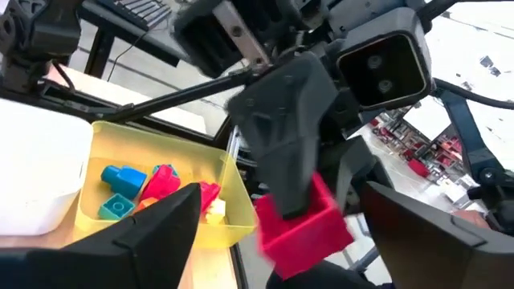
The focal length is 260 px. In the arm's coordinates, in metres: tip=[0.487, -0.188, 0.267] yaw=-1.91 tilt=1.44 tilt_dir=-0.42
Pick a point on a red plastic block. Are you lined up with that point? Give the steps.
Red plastic block: at (299, 241)
Going straight down, the gripper lands at: (283, 191)
Gap right in the image ≈ 0.006 m
Gap up in the image ≈ -0.021 m
Image right, in the arm's axes = (cos(yaw), sin(yaw)) = (cos(-1.91), sin(-1.91)) = (-0.333, -0.943)
Image up, in the arm's axes = (-sin(yaw), cos(yaw)) = (0.943, -0.333)
Move = gap right × image right + gap up × image up = 0.006 × (-0.333, -0.943) + (-0.021) × (0.943, -0.333) = (-0.022, 0.001) m
Goal = tip + move = (0.487, -0.188) + (-0.022, 0.001) = (0.465, -0.187) m
Distance to move = √((-0.022)² + 0.001²) = 0.022 m
Lined up (within 0.02 m)? 0.022 ≥ 0.02, so no
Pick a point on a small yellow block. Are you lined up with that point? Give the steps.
Small yellow block: at (214, 215)
Going straight down, the gripper lands at: (283, 191)
Gap right in the image ≈ 0.057 m, ignoring height (the point only appears left of the landing spot because of the viewpoint)
Gap up in the image ≈ 0.244 m, ignoring height (the point only appears below the landing spot because of the viewpoint)
Image right, in the arm's axes = (cos(yaw), sin(yaw)) = (cos(-1.91), sin(-1.91)) = (-0.333, -0.943)
Image up, in the arm's axes = (-sin(yaw), cos(yaw)) = (0.943, -0.333)
Move = gap right × image right + gap up × image up = 0.057 × (-0.333, -0.943) + 0.244 × (0.943, -0.333) = (0.211, -0.135) m
Goal = tip + move = (0.487, -0.188) + (0.211, -0.135) = (0.698, -0.323) m
Distance to move = √(0.211² + (-0.135)²) = 0.250 m
Lined up (within 0.02 m)? 0.250 ≥ 0.02, so no
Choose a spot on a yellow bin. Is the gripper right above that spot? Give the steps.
Yellow bin: at (125, 145)
Going straight down, the gripper lands at: (283, 191)
Gap right in the image ≈ -0.129 m
Gap up in the image ≈ 0.310 m
Image right, in the arm's axes = (cos(yaw), sin(yaw)) = (cos(-1.91), sin(-1.91)) = (-0.333, -0.943)
Image up, in the arm's axes = (-sin(yaw), cos(yaw)) = (0.943, -0.333)
Move = gap right × image right + gap up × image up = -0.129 × (-0.333, -0.943) + 0.310 × (0.943, -0.333) = (0.335, 0.018) m
Goal = tip + move = (0.487, -0.188) + (0.335, 0.018) = (0.822, -0.170) m
Distance to move = √(0.335² + 0.018²) = 0.335 m
Lined up (within 0.02 m)? 0.335 ≥ 0.02, so no
